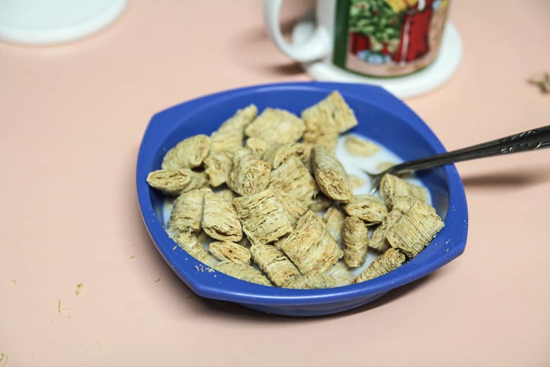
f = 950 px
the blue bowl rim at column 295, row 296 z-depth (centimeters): 40.4
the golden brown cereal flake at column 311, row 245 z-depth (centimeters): 43.6
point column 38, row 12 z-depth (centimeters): 60.8
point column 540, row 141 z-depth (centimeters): 43.5
